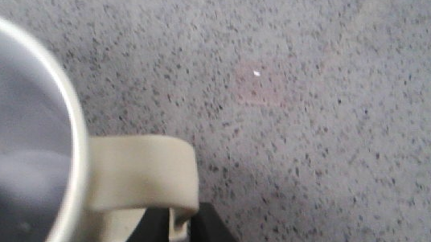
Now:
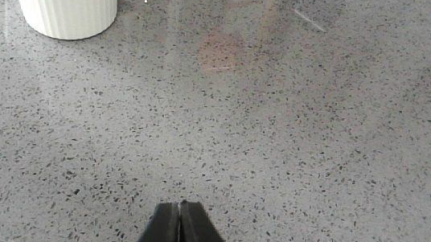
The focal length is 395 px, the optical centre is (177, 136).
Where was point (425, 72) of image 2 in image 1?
out of view
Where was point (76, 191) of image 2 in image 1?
out of view
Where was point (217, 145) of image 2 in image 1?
out of view
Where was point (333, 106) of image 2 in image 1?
out of view
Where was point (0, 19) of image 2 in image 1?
out of view
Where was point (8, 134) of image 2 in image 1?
out of view
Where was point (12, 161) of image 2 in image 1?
out of view
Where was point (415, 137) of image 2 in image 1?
out of view
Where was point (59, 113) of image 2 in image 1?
out of view
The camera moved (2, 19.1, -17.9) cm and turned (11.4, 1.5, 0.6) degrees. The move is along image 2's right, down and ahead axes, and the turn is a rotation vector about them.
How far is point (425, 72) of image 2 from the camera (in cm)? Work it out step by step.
In image 1: out of view, so can't triangulate
Depth ≈ 33.4 cm
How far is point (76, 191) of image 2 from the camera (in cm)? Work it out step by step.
In image 1: out of view, so can't triangulate
Depth ≈ 23.2 cm
